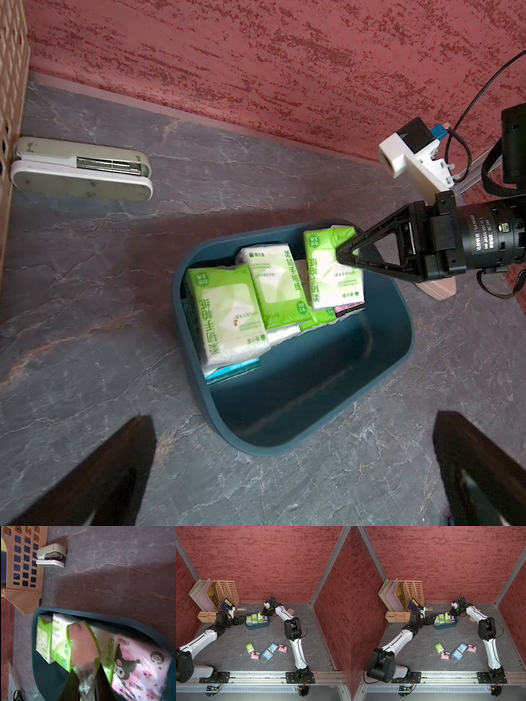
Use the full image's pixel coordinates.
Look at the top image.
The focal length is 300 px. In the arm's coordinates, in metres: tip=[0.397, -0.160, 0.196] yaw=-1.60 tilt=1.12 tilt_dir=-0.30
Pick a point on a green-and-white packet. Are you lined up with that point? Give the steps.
Green-and-white packet: at (334, 273)
Going straight down, the gripper lands at: (179, 452)
Offset right in the image ≈ 0.109 m
Offset up in the image ≈ 0.147 m
Image right, in the arm's axes = (cos(yaw), sin(yaw)) = (cos(-1.60), sin(-1.60)) = (-0.029, -1.000)
Image up, in the arm's axes = (-sin(yaw), cos(yaw)) = (1.000, -0.029)
Move = offset right × image right + offset up × image up = 0.109 × (-0.029, -1.000) + 0.147 × (1.000, -0.029) = (0.144, -0.113) m
Goal = tip + move = (0.397, -0.160) + (0.144, -0.113) = (0.541, -0.273) m
Length of the move = √(0.144² + (-0.113)²) = 0.183 m
Lined up (within 0.02 m)? 0.183 ≥ 0.02, so no
